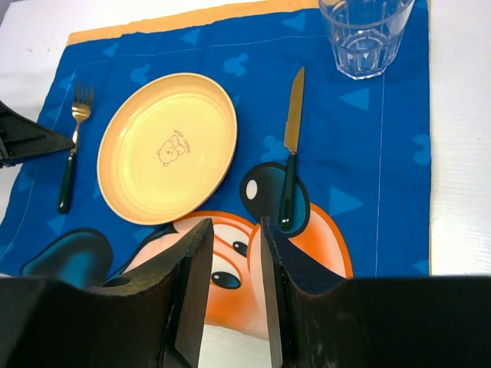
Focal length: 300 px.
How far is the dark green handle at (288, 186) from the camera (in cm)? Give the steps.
Actual size ≈ 8.5 cm
Edges: (285, 230), (292, 152)
Size in the image = sqrt((292 - 285)^2 + (230 - 152)^2) = 78 px
Distance = focal length * actual size / size in the image = 300 * 8.5 / 78 = 32.7 cm
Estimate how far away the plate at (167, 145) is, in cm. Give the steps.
Actual size ≈ 19.6 cm
Edges: (110, 206), (225, 91)
Size in the image = sqrt((225 - 110)^2 + (206 - 91)^2) = 163 px
Distance = focal length * actual size / size in the image = 300 * 19.6 / 163 = 36.1 cm
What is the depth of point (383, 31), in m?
0.271
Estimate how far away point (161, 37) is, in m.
0.458
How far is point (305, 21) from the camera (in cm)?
37.7
